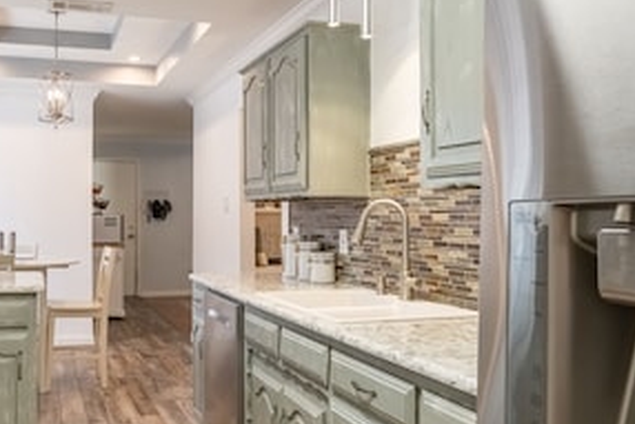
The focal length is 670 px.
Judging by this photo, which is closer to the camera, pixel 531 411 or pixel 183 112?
pixel 531 411

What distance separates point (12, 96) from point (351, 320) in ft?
16.5

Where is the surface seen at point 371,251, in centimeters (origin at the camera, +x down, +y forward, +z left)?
(19, 323, -23)

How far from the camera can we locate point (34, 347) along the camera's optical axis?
9.47ft

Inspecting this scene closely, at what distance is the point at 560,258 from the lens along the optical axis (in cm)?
86

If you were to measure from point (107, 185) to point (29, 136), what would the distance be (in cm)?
356

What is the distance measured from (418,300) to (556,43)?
2.01m

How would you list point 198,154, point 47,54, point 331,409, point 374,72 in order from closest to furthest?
point 331,409 → point 374,72 → point 47,54 → point 198,154

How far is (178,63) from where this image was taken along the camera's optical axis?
5248 mm

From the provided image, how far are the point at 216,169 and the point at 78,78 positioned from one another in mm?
1506

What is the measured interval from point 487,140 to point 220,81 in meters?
5.01

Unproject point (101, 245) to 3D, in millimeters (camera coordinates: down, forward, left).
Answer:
(432, 8234, 2807)

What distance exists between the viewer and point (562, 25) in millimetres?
844

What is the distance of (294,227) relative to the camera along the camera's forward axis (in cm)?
404

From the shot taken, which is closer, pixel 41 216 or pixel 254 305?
pixel 254 305

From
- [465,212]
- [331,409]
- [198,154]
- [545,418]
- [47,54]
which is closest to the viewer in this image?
[545,418]

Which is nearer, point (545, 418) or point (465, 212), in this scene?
point (545, 418)

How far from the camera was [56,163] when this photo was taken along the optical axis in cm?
600

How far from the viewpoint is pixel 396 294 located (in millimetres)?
2965

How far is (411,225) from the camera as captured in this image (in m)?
2.89

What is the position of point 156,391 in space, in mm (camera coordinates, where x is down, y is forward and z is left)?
(1258, 4519, 1134)

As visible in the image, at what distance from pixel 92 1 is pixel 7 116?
8.99 feet

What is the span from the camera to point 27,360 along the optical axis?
113 inches
